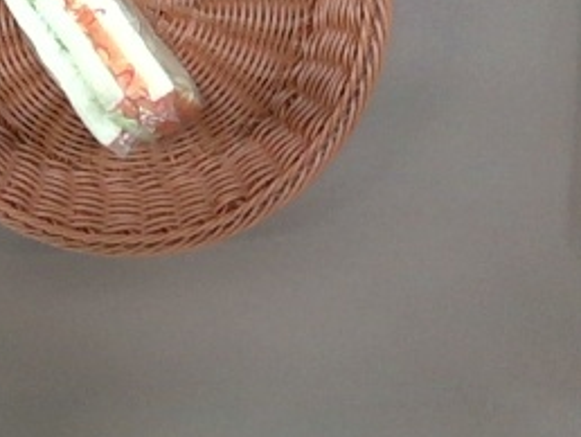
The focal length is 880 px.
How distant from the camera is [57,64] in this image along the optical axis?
0.44 m

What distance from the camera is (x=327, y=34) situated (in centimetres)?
52.0

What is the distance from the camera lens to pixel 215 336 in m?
0.61

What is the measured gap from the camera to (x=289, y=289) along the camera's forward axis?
0.60m

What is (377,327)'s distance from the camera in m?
0.62

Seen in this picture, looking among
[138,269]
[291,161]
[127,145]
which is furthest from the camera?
[138,269]

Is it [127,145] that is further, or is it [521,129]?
[521,129]

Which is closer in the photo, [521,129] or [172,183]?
[172,183]

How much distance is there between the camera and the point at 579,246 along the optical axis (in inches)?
24.64

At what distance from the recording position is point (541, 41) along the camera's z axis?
1.878ft

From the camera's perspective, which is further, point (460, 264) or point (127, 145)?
point (460, 264)

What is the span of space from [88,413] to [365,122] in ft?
0.92

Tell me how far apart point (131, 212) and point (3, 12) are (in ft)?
0.47

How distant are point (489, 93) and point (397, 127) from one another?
2.41 inches

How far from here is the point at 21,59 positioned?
51.3cm

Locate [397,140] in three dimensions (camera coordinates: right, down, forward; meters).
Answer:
(0.067, -0.051, 0.580)

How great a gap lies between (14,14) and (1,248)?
0.574 ft

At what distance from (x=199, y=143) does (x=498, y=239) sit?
21.5 cm

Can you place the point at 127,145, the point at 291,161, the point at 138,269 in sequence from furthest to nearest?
the point at 138,269 → the point at 291,161 → the point at 127,145

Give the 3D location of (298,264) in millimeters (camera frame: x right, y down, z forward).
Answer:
(3, 31, 600)

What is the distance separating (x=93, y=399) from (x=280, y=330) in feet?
0.47

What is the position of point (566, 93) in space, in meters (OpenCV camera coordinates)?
(0.172, -0.080, 0.587)

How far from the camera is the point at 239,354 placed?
2.023 ft
